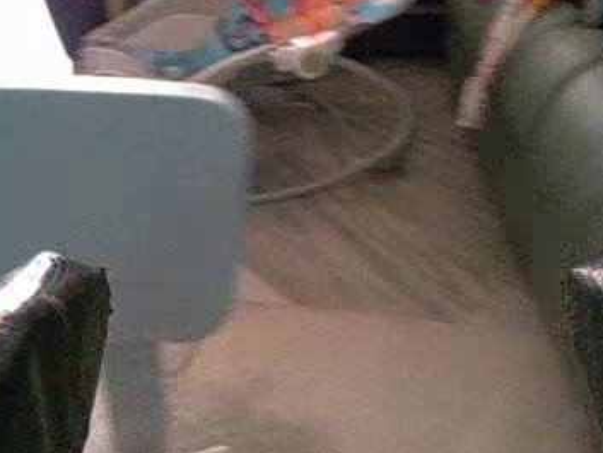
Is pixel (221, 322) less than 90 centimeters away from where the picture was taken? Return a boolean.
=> True
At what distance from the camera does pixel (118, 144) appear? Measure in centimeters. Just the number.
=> 41.6
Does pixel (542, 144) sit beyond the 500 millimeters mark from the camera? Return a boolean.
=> True
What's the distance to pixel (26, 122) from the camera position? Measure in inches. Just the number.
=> 16.1
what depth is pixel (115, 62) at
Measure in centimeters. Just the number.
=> 134.0
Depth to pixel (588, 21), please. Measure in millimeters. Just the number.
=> 992
